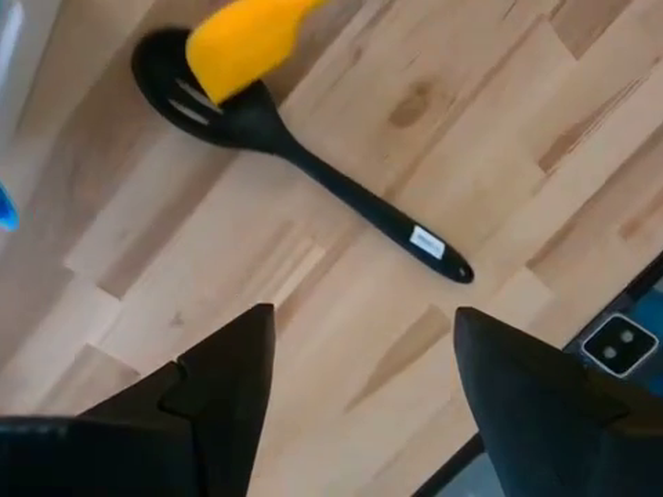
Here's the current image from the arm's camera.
1. From this vantage point, how far off is the spot at pixel (274, 238)? Roughly is fine.
The z-distance from the camera to the spot at pixel (274, 238) is 0.30 meters.
2. the spot at pixel (105, 195) further than 0.6 meters from cam
No.
3. What depth does the camera see the spot at pixel (32, 398) at? Roughly is fine.
The spot at pixel (32, 398) lies at roughly 0.31 meters from the camera.
